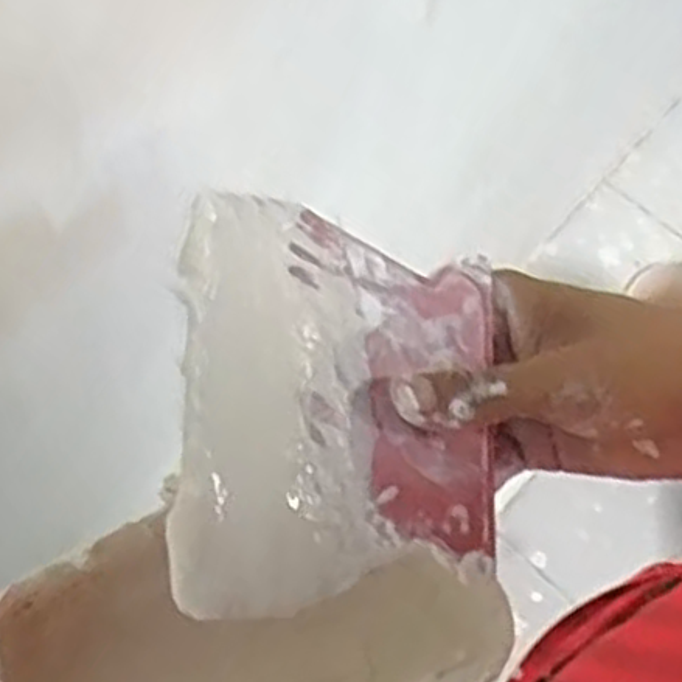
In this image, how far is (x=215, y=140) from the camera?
165.3 centimetres

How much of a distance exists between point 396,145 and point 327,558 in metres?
1.461

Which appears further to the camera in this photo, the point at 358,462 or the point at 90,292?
the point at 90,292

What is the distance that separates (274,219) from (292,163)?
4.705 feet

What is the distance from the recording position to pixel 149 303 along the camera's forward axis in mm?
1576

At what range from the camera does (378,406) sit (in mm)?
325

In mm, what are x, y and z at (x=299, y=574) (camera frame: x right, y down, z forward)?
(-12, 69, 306)

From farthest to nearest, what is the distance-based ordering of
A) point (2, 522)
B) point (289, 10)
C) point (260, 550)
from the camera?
1. point (289, 10)
2. point (2, 522)
3. point (260, 550)

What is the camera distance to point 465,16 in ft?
5.478

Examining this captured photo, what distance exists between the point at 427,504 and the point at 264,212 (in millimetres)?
104

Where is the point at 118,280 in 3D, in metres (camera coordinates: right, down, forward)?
(-0.339, -0.092, 1.562)

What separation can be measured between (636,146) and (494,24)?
305mm

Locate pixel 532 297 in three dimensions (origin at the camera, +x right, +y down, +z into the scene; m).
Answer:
(0.064, -0.015, 0.352)

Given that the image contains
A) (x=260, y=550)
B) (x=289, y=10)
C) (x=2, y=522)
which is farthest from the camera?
(x=289, y=10)

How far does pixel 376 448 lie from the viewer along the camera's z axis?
0.323 metres

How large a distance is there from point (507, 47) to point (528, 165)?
0.195m

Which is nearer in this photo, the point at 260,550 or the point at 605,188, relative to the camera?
the point at 260,550

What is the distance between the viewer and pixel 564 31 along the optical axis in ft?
5.527

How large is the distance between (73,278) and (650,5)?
3.360 feet

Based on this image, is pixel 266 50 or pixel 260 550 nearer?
pixel 260 550

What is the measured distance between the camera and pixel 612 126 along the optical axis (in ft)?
5.626

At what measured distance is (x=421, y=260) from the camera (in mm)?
1750

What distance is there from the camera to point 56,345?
1611 millimetres
